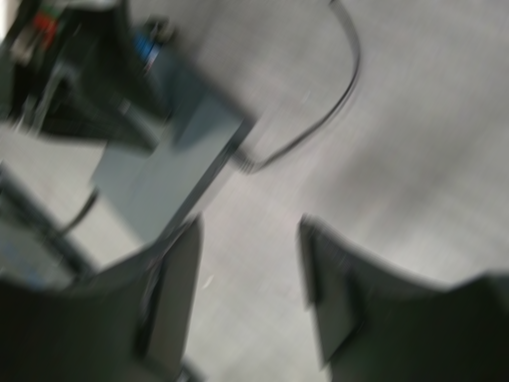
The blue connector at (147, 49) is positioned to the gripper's left.
